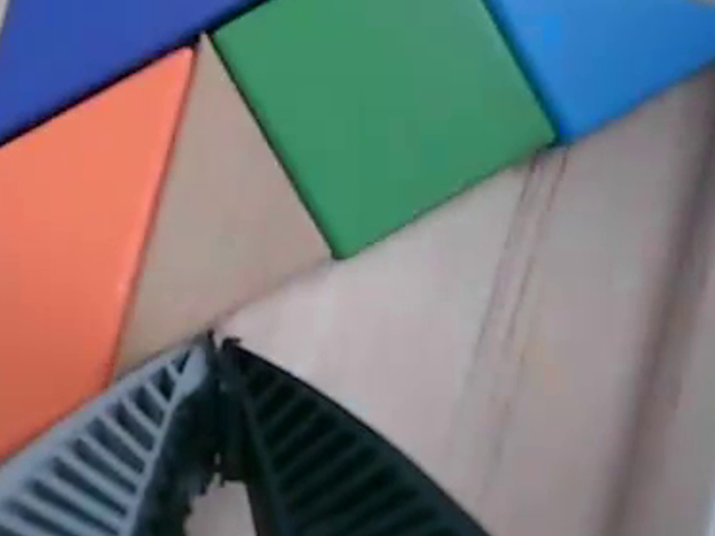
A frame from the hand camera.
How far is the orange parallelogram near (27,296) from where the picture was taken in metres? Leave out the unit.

0.114

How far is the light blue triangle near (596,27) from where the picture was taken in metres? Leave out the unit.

0.127

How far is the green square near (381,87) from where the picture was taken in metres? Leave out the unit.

0.120

